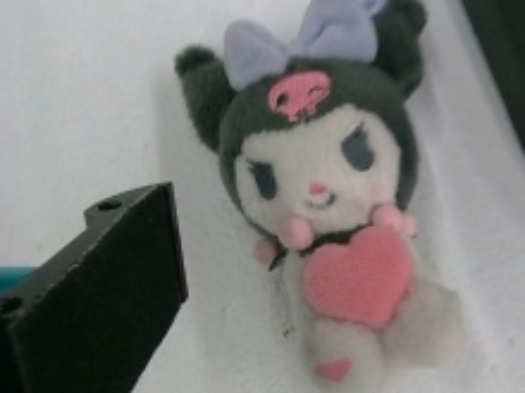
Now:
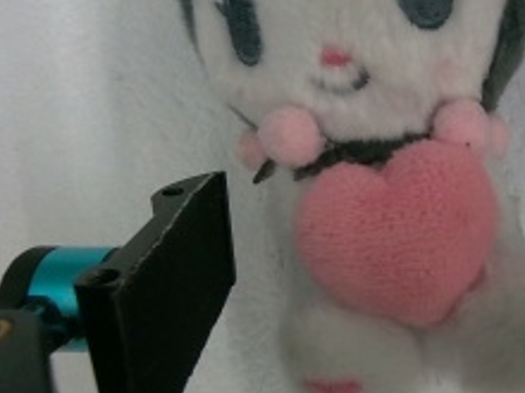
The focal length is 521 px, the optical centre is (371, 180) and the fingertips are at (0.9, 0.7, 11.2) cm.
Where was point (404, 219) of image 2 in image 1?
[362, 264]
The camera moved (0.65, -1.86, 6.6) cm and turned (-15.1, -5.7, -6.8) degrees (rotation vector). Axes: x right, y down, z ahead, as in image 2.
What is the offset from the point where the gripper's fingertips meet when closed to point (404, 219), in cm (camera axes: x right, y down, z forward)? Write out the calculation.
In image 1: (362, 264)
Lens distortion: small
Without the rotation = (362, 264) rotated by (15.1, 5.7, 6.8) degrees = (412, 127)
Disparity in y = 127 - 219 = -92 px
Pixels from centre = 127 - 180 = -53 px
Depth = (focal length * move down - pixels from centre * move ahead) / disparity = (521 * (-1.86) - (-53) * 6.6) / (-92) = (-969.06 - (-349.8)) / (-92) = -619.26 / (-92) = 6.7 cm
Right of the camera = (x - centre x) * depth / focal length = (404 - 371) * 6.7 / 521 = 0.4 cm
Down from the camera = (y - centre y) * depth / focal length = (219 - 180) * 6.7 / 521 = 0.5 cm
From the fingertips = (right, down, depth) - fingertips = (0.4, 0.5, 6.7) - (0.9, 0.7, 11.2) = (-0.5, -0.2, -4.5) cm
Between the fingers? maybe
